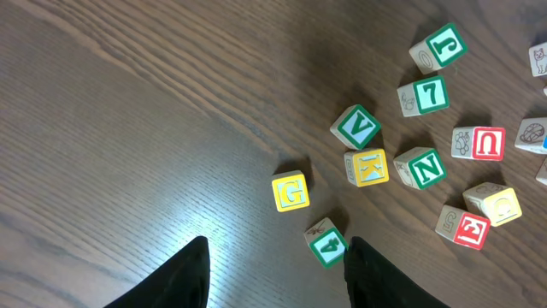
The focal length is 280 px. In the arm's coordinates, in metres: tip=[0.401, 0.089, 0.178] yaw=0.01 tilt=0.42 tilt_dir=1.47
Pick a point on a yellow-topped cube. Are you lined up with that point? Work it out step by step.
Yellow-topped cube: pixel (289, 186)
Spot straight below the gripper: (265, 181)
Gap right in the image ≈ 0.022 m
Gap up in the image ≈ 0.000 m
Image right, in the arm's axes = (cos(yaw), sin(yaw)) = (cos(0.01), sin(0.01)) = (1.000, 0.010)
Image up, in the arm's axes = (-sin(yaw), cos(yaw)) = (-0.010, 1.000)
Move = gap right · image right + gap up · image up = 0.022 · (1.000, 0.010) + 0.000 · (-0.010, 1.000) = (0.022, 0.000) m
Target = tip + move = (0.401, 0.089) + (0.022, 0.000) = (0.423, 0.089) m
Distance to move = √(0.022² + 0.000²) = 0.022 m
Lined up (within 0.02 m)? 0.022 ≥ 0.02, so no
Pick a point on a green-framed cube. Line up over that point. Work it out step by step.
Green-framed cube: pixel (355, 127)
Spot straight below the gripper: (265, 181)
Gap right in the image ≈ 0.081 m
Gap up in the image ≈ 0.054 m
Image right, in the arm's axes = (cos(yaw), sin(yaw)) = (cos(0.01), sin(0.01)) = (1.000, 0.010)
Image up, in the arm's axes = (-sin(yaw), cos(yaw)) = (-0.010, 1.000)
Move = gap right · image right + gap up · image up = 0.081 · (1.000, 0.010) + 0.054 · (-0.010, 1.000) = (0.080, 0.055) m
Target = tip + move = (0.401, 0.089) + (0.080, 0.055) = (0.481, 0.144) m
Distance to move = √(0.080² + 0.055²) = 0.097 m
Already lined up (within 0.02 m)? 0.097 ≥ 0.02, so no
